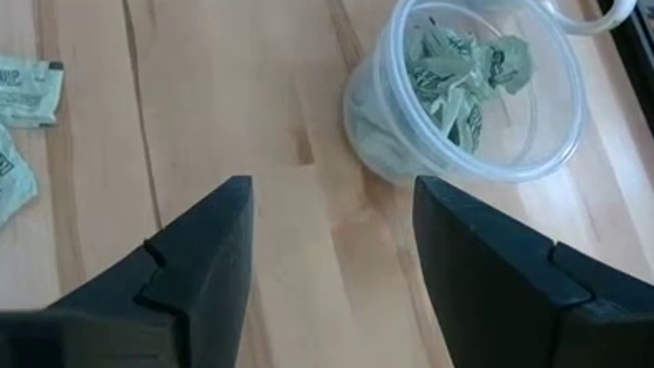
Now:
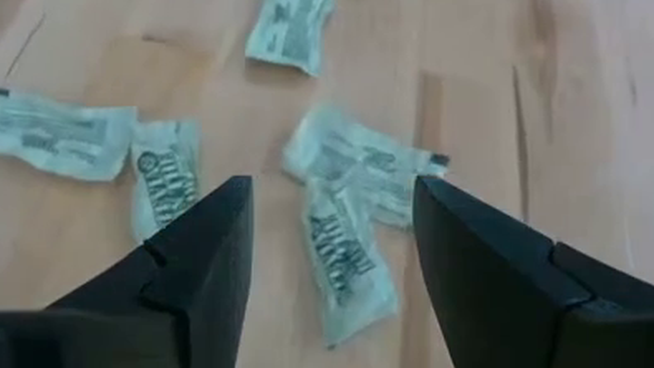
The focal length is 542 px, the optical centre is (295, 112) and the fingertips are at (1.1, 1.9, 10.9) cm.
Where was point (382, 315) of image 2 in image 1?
[26, 199]
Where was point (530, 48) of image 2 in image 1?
out of view
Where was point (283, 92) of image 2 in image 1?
out of view
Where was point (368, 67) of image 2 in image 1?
out of view
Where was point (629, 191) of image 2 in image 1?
[219, 50]
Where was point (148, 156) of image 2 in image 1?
out of view
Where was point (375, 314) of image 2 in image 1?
[20, 200]
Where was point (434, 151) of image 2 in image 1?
[52, 59]
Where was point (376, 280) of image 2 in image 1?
[17, 176]
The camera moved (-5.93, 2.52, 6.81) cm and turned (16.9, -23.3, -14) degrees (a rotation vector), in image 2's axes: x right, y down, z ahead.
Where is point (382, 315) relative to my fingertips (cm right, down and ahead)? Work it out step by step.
In image 1: (26, 199)
Lens distortion: small
Without the rotation = (26, 199) rotated by (-16.9, 23.3, 14) degrees = (224, 314)
Disparity in x = 224 - 382 = -158 px
Pixels from centre = 224 - 295 = -71 px
Depth = (focal length * move right - pixels from centre * move ahead) / disparity = (542 * (-5.93) - (-71) * 6.81) / (-158) = (-3214.06 - (-483.51)) / (-158) = -2730.55 / (-158) = 17.3 cm
Right of the camera = (x - centre x) * depth / focal length = (382 - 295) * 17.3 / 542 = 2.8 cm
Down from the camera = (y - centre y) * depth / focal length = (315 - 112) * 17.3 / 542 = 6.5 cm
Offset = (right, down, depth) - fingertips = (2.8, 6.5, 17.3) - (1.1, 1.9, 10.9) = (1.7, 4.6, 6.4) cm
Between the fingers? no
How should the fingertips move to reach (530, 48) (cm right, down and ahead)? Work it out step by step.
In image 1: out of view, so can't triangulate
Estimated depth ≈ 25.1 cm
Right of the camera = (x - centre x) * depth / focal length = (530 - 295) * 25.1 / 542 = 10.9 cm
Down from the camera = (y - centre y) * depth / focal length = (48 - 112) * 25.1 / 542 = -3.0 cm
Offset = (right, down, depth) - fingertips = (10.9, -3.0, 25.1) - (1.1, 1.9, 10.9) = (9.8, -4.9, 14.2) cm
Between the fingers? no
